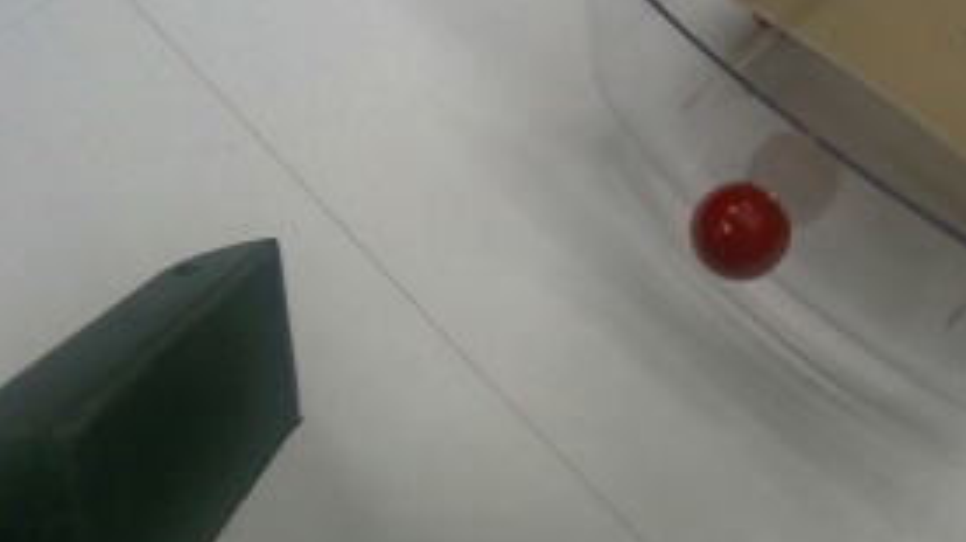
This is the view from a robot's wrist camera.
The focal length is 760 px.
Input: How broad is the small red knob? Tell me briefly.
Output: About 0.7 in.
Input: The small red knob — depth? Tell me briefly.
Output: About 5.1 in from the camera.
